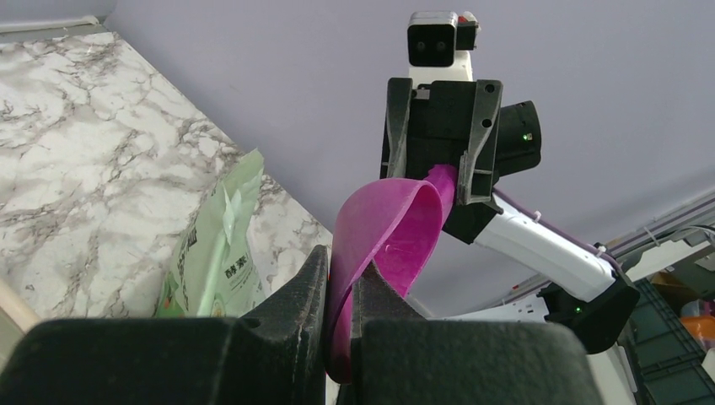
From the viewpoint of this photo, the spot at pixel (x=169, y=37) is 71.8 cm away.
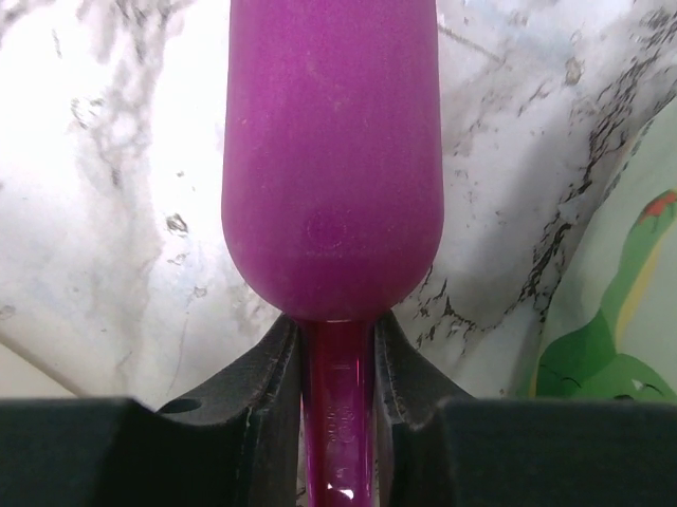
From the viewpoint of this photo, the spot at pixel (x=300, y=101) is 10.6 cm away.
